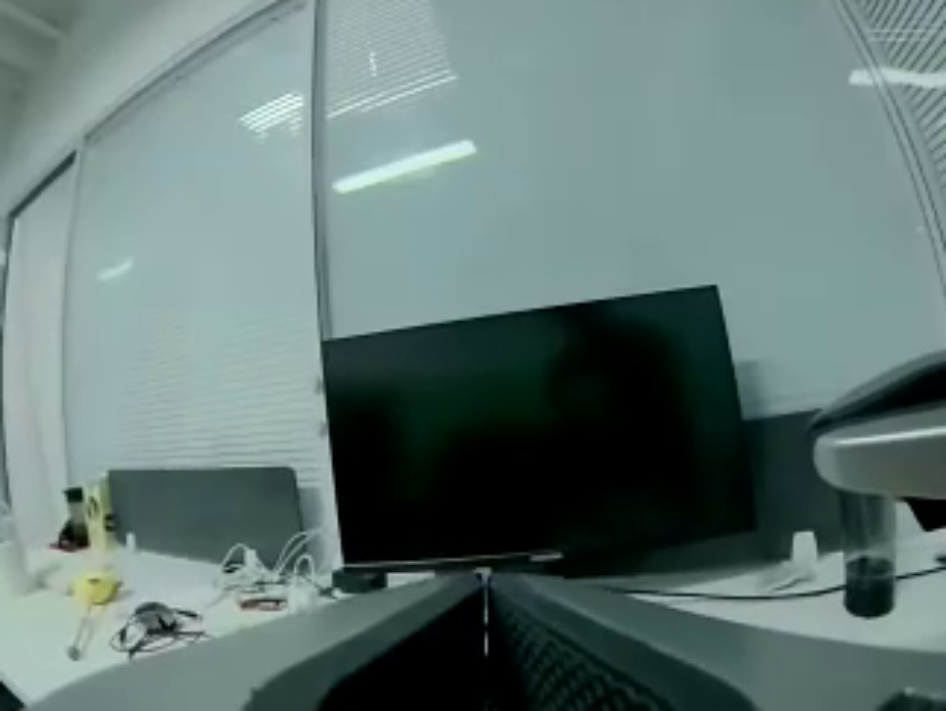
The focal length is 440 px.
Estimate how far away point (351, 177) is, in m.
0.970
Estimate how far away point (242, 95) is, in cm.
113.2
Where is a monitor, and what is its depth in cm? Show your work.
Position in the image: (583, 430)
Opposite edges: (519, 312), (552, 556)
Size in pixels = √((552 − 519)² + (556 − 312)²) = 246 px
Physical size ≈ 35.1 cm
Depth = focal length × physical size ÷ size in pixels = 440 × 35.1 ÷ 246 = 62.8 cm
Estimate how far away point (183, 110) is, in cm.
121.8
